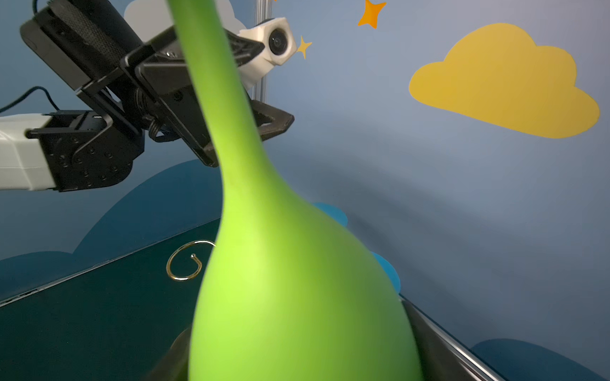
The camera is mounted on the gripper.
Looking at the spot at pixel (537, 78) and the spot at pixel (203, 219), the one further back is the spot at pixel (203, 219).
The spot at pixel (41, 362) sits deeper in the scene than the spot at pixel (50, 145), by 24.5 cm.
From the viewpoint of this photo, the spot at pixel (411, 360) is 6.7 cm away.
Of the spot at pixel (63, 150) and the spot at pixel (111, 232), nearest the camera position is the spot at pixel (63, 150).
